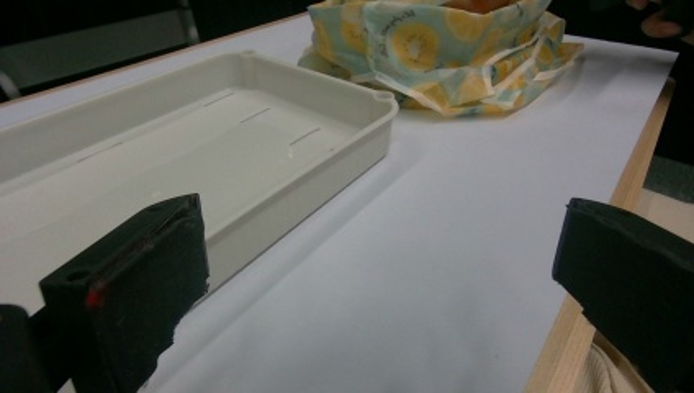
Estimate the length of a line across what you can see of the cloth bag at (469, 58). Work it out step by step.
Real size ≈ 29.2 cm
Opposite edges: (301, 58), (573, 58)
Apparent size = 573 - 301 = 272 px
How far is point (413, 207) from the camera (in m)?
0.234
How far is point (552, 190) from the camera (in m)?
0.243
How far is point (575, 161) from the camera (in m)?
0.268
